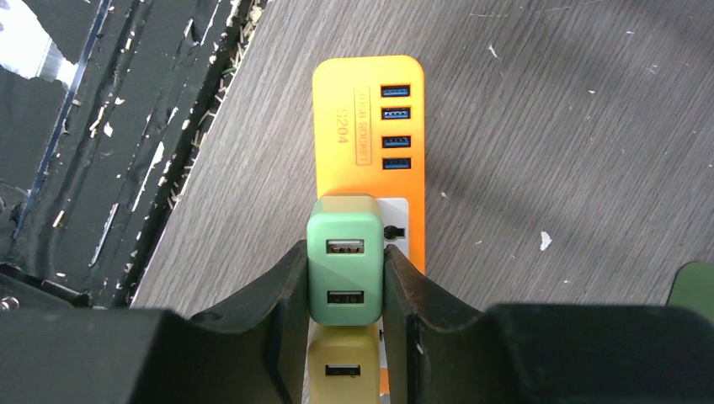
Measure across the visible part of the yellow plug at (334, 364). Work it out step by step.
Actual span ≈ 2.5 cm
Edge pixels: (307, 364), (379, 364)
Apparent span = 379 − 307 = 72 px
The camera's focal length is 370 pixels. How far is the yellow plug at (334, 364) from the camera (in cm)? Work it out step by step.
Depth = focal length × actual span / apparent span = 370 × 2.5 / 72 = 12.8 cm
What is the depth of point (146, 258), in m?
0.201
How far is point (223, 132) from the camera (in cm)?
19.2
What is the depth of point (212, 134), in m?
0.192
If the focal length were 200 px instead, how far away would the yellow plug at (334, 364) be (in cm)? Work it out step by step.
Depth = focal length × actual span / apparent span = 200 × 2.5 / 72 = 6.9 cm
